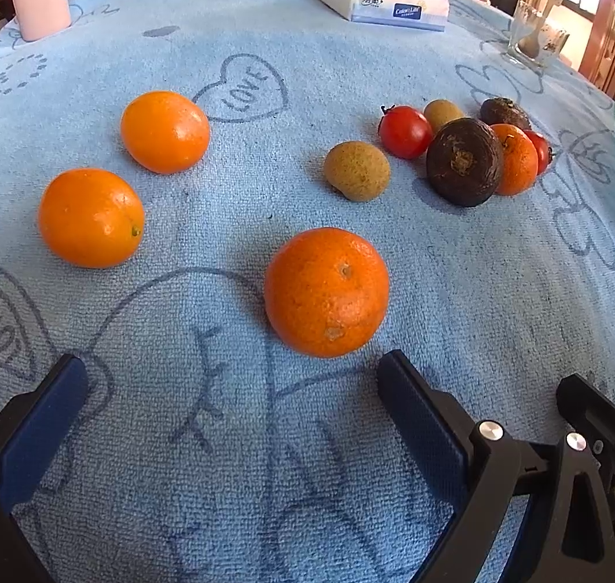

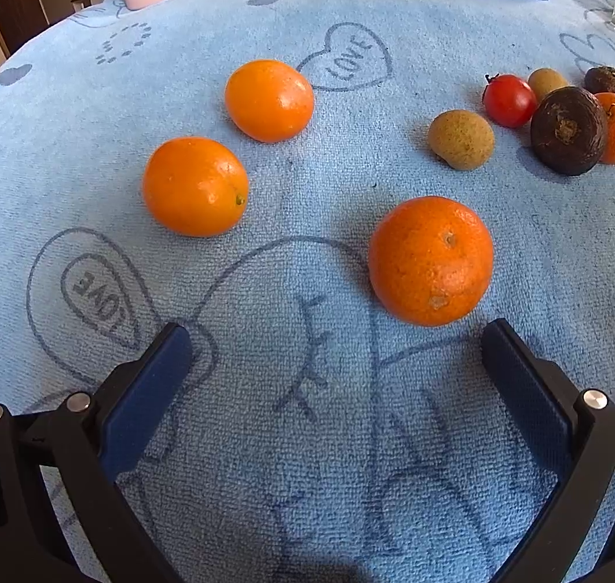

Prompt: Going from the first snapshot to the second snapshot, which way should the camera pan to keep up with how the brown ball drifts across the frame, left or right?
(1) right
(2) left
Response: (1)

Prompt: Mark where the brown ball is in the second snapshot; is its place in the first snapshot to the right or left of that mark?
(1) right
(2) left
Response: (2)

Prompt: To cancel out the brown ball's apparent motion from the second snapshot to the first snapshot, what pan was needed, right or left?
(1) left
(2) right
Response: (1)

